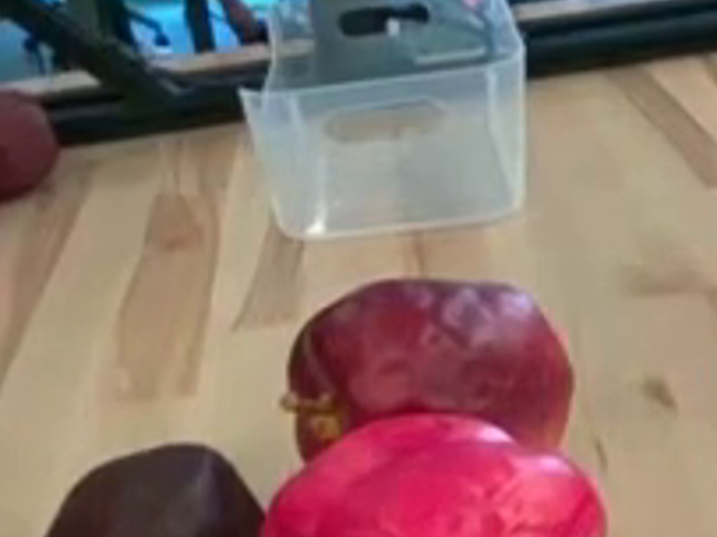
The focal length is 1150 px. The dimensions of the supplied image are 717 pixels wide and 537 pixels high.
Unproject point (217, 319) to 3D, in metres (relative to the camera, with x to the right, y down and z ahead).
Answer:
(-0.064, 0.022, 0.515)

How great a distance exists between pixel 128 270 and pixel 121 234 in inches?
1.93

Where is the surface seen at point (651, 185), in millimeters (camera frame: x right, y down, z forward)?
(144, -43, 585)

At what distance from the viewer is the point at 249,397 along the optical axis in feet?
1.496

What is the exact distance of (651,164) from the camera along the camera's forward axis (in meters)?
0.608

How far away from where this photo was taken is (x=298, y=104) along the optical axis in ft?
1.705

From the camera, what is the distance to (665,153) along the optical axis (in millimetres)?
620

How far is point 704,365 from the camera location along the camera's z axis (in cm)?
44.0

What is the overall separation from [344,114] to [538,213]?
0.114 metres

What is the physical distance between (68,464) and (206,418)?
2.14 inches

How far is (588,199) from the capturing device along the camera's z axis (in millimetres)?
583

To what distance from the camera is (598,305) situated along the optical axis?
489 mm

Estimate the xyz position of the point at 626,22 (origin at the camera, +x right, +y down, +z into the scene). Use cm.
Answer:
(18.3, -17.0, 79.5)

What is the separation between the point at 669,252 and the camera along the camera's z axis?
52.2cm

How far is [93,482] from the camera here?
1.052 feet
